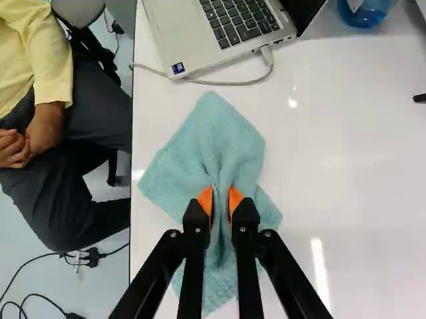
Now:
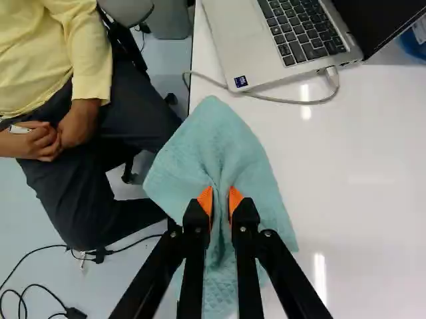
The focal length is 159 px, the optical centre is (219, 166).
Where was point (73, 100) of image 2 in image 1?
[36, 105]
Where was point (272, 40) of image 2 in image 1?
[208, 25]
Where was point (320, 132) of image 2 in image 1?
[257, 110]
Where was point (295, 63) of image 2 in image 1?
[230, 45]
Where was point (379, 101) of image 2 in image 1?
[314, 74]
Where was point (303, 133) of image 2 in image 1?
[241, 113]
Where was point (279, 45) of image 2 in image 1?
[214, 29]
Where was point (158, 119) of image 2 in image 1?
[123, 117]
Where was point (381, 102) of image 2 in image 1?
[316, 75]
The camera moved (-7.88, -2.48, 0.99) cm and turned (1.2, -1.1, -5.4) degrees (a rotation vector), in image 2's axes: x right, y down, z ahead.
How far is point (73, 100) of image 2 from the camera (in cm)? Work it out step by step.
In image 1: (36, 105)
Lens distortion: too large to triangulate
Estimated depth: about 40.0 cm
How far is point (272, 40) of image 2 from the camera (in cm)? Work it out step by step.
In image 1: (208, 25)
Lens distortion: small
Corrected for the turn = (208, 25) rotated by (-1.2, 1.1, 5.4) degrees = (224, 31)
Shift in x = 224 - 272 = -48 px
Pixels from centre = 224 - 219 = 5 px
Depth = (focal length * move right - pixels from centre * move ahead) / shift = (159 * (-7.88) - 5 * 0.99) / (-48) = (-1252.92 - 4.95) / (-48) = -1257.87 / (-48) = 26.2 cm
